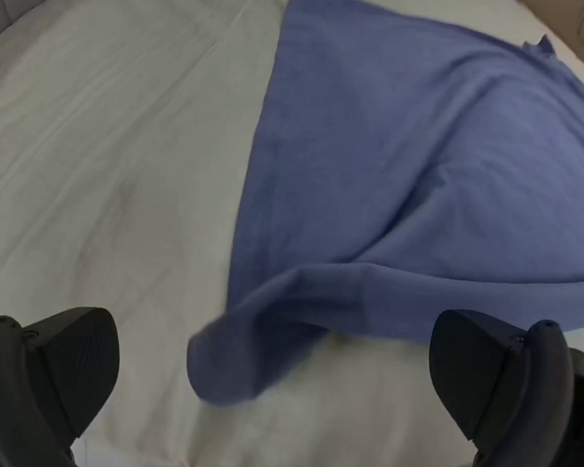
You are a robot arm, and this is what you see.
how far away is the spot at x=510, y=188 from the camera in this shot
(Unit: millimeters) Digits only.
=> 214
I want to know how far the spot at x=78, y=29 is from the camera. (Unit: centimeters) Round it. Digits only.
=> 28
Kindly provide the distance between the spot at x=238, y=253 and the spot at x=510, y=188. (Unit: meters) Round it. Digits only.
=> 0.23
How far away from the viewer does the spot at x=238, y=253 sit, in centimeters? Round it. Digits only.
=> 17
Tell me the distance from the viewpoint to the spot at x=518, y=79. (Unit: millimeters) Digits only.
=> 296
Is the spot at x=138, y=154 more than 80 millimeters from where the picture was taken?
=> yes
